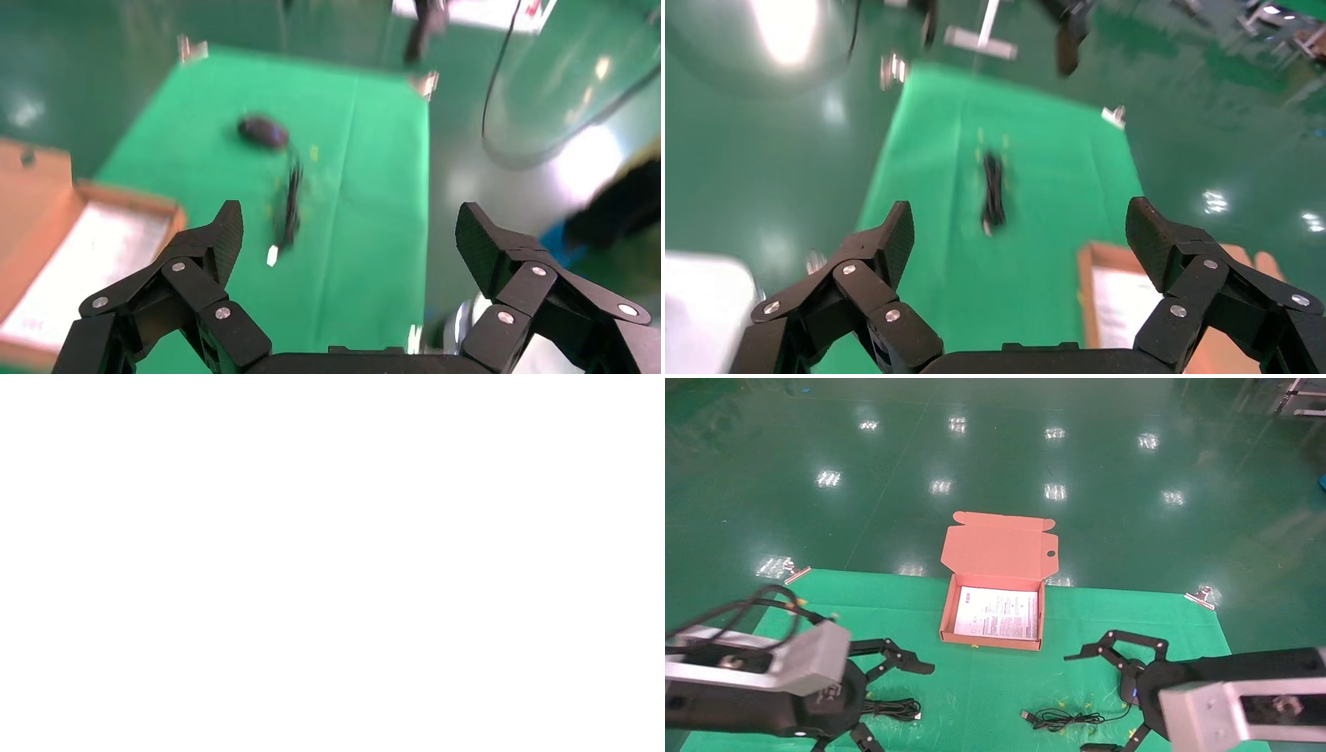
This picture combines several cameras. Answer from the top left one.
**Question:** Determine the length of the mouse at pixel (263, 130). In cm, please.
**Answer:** 10.0 centimetres

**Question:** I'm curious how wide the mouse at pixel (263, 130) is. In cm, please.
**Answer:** 5.2 centimetres

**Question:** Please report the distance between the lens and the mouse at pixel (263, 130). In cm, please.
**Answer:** 63.3 centimetres

